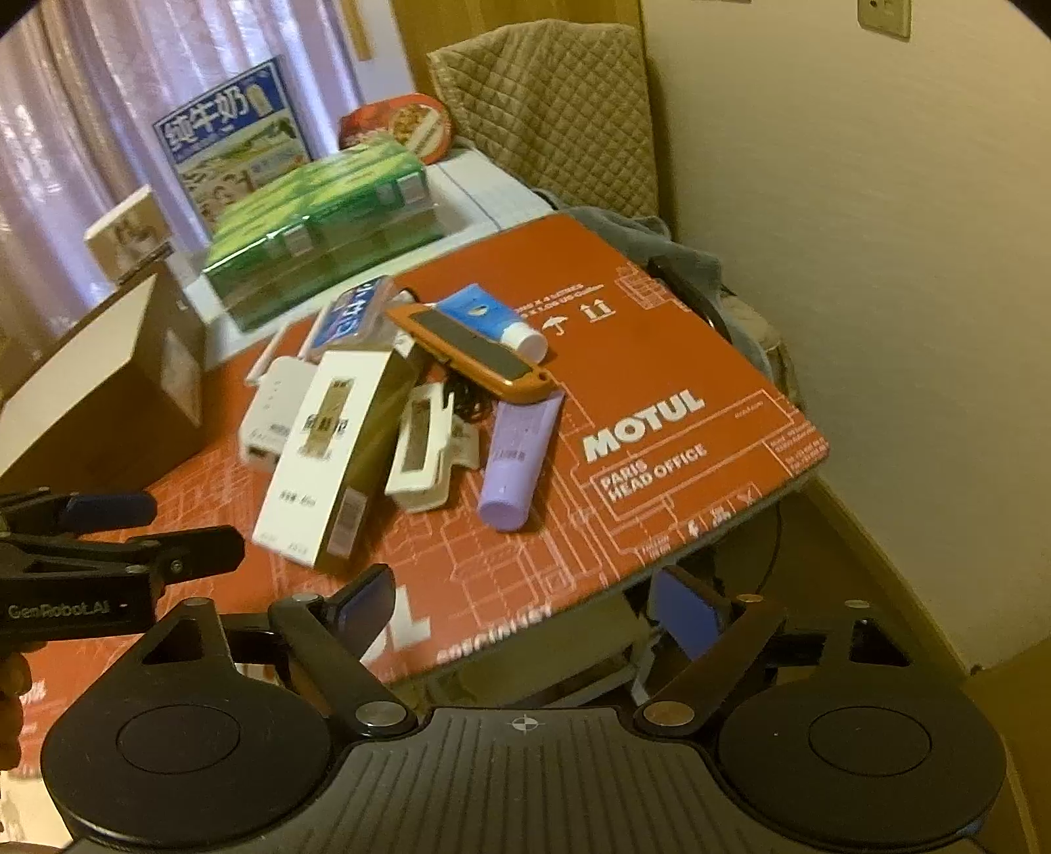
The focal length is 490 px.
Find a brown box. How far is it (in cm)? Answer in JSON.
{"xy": [107, 413], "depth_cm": 30.8}
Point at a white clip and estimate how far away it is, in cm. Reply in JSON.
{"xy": [435, 440], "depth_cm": 30.4}
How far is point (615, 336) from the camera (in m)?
0.371
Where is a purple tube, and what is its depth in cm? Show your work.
Pixel: (523, 431)
Edge pixels: (489, 448), (541, 464)
Size in the image = sqrt((541 - 489)**2 + (464 - 448)**2) = 54 px
Real size ~ 3.2 cm
Distance = focal length * real size / size in the image = 490 * 3.2 / 54 = 29.0 cm
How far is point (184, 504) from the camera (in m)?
0.352
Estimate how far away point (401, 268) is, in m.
0.500
